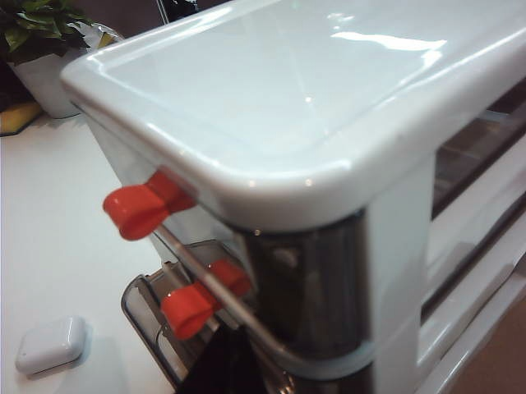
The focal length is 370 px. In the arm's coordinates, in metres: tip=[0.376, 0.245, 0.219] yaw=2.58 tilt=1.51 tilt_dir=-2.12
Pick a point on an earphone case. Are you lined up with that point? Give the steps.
Earphone case: pixel (51, 344)
Spot straight below the gripper: (232, 341)
Offset right in the image ≈ -0.209 m
Offset up in the image ≈ 0.131 m
Image right, in the arm's axes = (cos(yaw), sin(yaw)) = (cos(2.58), sin(2.58)) = (-0.846, 0.533)
Image up, in the arm's axes = (-sin(yaw), cos(yaw)) = (-0.533, -0.846)
Move = offset right × image right + offset up × image up = -0.209 × (-0.846, 0.533) + 0.131 × (-0.533, -0.846) = (0.107, -0.222) m
Target = tip + move = (0.376, 0.245) + (0.107, -0.222) = (0.483, 0.023) m
Distance to move = √(0.107² + (-0.222)²) = 0.246 m
Lined up (within 0.02 m)? 0.246 ≥ 0.02, so no
